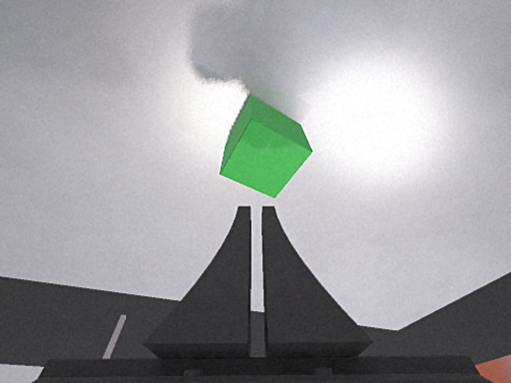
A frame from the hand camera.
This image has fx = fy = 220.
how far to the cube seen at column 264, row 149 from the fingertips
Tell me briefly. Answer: That's about 58 mm.
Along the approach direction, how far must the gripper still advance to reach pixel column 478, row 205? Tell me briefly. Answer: About 106 mm.
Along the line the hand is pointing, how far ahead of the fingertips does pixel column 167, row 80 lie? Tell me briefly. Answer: Pixel column 167, row 80 is 108 mm ahead.
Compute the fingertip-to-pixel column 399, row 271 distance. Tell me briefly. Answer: roughly 344 mm
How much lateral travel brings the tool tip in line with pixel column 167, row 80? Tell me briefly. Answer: Should be 68 mm to the left.
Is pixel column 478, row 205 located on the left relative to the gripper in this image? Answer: no
